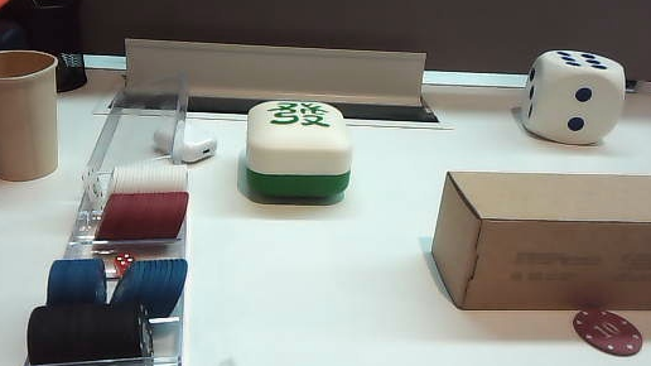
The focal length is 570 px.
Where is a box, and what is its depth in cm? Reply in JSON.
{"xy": [525, 240], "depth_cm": 34.5}
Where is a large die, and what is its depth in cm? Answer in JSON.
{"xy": [575, 88], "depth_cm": 58.7}
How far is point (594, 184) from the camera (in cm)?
38.5
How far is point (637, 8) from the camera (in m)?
0.715
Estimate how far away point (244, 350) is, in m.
0.326
